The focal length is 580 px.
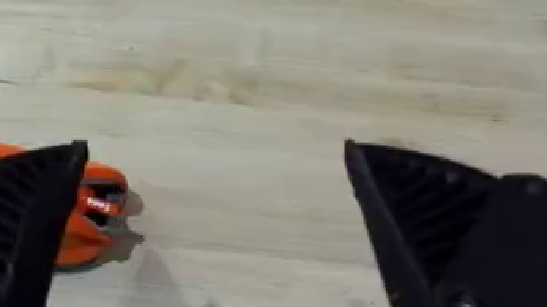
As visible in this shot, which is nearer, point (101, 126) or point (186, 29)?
point (101, 126)

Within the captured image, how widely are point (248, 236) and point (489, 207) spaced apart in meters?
0.346

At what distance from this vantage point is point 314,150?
1.686 ft

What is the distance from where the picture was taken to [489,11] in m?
0.605

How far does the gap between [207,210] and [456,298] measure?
1.229 ft

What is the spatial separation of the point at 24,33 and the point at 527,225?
0.519 m

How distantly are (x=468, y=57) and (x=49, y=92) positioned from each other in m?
0.401

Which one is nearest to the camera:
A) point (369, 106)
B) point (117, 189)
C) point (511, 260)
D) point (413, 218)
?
point (511, 260)

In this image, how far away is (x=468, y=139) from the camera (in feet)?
1.755

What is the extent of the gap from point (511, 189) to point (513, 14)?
520 mm

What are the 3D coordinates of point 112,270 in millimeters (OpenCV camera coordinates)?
(-126, 91, 450)

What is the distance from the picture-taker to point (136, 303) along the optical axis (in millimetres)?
442

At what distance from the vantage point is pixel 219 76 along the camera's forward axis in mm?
538

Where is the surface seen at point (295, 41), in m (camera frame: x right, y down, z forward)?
(0.021, -0.110, 0.565)

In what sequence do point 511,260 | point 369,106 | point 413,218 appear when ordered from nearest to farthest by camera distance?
1. point 511,260
2. point 413,218
3. point 369,106

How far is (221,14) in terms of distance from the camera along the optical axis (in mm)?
570

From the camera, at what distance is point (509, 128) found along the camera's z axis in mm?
544

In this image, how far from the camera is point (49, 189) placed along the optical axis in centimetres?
15.3

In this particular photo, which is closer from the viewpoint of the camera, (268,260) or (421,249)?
(421,249)

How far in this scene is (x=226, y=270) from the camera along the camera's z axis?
0.460 metres

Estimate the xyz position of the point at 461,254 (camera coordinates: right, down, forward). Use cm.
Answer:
(3.8, 2.0, 12.6)

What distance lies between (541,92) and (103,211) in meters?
0.415
